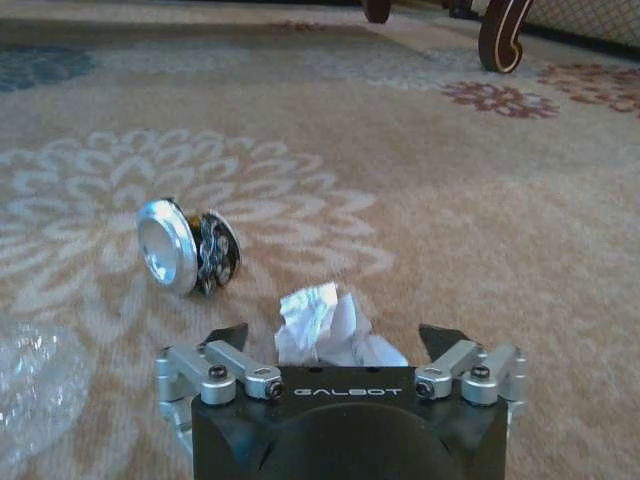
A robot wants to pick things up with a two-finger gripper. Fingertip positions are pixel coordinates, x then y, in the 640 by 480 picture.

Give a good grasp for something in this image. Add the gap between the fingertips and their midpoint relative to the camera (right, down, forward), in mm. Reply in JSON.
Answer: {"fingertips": [[125, 243], [252, 257]], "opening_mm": 87, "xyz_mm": [-85, 5, 262]}

